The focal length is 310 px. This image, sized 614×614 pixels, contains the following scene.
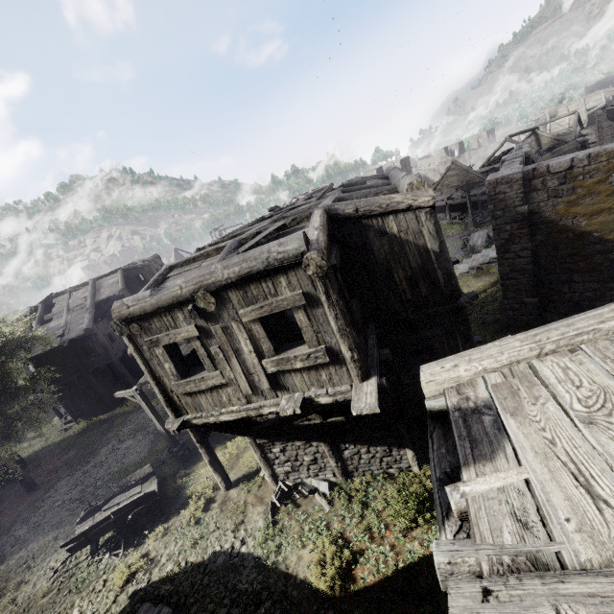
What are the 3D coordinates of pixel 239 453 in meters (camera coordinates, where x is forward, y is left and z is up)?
(13.73, 3.02, -6.54)

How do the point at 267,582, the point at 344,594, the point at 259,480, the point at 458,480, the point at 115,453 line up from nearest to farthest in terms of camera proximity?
the point at 458,480, the point at 344,594, the point at 267,582, the point at 259,480, the point at 115,453

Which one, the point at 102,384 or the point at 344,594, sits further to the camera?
the point at 102,384

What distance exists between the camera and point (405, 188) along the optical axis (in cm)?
689

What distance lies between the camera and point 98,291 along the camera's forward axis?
25.8 m

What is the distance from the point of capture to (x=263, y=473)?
11.7 m

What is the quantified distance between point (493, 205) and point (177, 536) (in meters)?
17.8

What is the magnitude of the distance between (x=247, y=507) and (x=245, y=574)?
2.29 m

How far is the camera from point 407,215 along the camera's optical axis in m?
6.84

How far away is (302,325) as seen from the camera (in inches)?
225

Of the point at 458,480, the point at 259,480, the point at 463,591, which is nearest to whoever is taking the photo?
the point at 463,591

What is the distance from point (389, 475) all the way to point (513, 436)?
28.1ft

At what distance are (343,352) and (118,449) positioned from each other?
19107 millimetres

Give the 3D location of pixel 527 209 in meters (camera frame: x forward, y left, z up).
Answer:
(12.67, -9.09, 4.02)

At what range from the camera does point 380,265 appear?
24.1 feet

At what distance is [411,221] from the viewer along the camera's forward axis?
6.86 m

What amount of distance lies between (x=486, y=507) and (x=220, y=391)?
18.7 ft

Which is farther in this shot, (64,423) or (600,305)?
(64,423)

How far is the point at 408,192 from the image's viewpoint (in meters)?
6.77

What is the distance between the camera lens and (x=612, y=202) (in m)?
11.4

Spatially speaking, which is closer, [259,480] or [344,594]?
[344,594]

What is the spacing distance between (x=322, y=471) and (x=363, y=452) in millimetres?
1713

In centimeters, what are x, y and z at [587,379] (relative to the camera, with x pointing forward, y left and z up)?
(246, -225, -58)
